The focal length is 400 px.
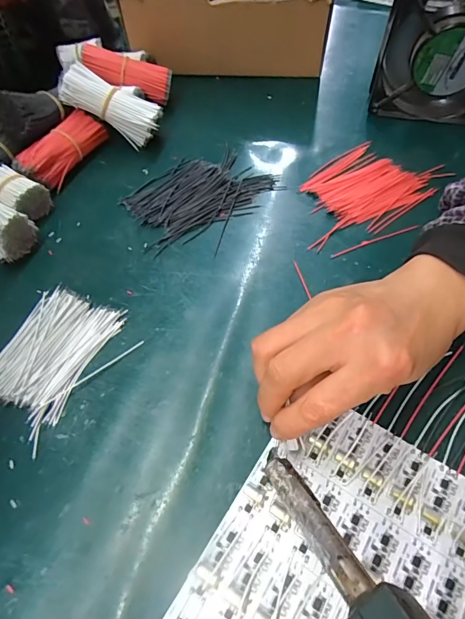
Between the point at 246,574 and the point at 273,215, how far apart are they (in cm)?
26.5

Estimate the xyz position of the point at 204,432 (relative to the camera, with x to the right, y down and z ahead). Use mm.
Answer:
(-18, 79, 257)

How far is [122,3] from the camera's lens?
15.75 inches

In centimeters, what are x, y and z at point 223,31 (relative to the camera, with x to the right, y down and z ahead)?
(-1.0, -28.9, 40.9)

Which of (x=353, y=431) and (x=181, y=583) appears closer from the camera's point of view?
(x=181, y=583)

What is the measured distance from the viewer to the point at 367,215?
34.8 cm

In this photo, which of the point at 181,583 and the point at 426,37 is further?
the point at 426,37

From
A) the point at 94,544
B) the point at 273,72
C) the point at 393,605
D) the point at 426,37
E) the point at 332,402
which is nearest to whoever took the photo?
the point at 393,605

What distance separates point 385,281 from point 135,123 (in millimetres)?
277

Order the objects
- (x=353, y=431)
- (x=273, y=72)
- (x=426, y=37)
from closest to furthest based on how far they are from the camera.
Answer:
(x=353, y=431), (x=426, y=37), (x=273, y=72)

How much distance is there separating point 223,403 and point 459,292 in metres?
0.16

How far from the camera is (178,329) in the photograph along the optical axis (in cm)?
29.7

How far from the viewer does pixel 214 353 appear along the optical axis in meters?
0.29

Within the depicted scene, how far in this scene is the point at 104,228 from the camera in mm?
351

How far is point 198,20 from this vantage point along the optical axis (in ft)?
1.32

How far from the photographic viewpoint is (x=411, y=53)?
0.37 metres

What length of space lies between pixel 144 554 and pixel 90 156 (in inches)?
13.65

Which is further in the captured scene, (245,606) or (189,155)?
(189,155)

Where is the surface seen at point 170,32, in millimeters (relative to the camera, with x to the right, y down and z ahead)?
(-66, -294, 420)

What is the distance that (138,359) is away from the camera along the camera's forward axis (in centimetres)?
28.5

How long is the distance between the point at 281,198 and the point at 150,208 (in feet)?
0.39

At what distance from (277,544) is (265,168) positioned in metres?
0.31

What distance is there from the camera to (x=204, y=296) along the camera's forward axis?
311 millimetres
